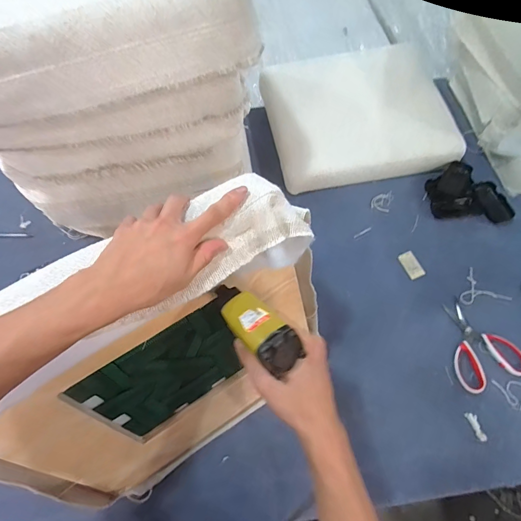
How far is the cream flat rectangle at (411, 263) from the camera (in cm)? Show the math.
Opposite edges: (403, 252), (420, 278)
Real size ≈ 6.8 cm
Size in pixels = sqrt((420 - 403)^2 + (278 - 252)^2) = 31 px
Focal length ≈ 350 px
Depth = focal length * real size / size in pixels = 350 * 6.8 / 31 = 76.8 cm
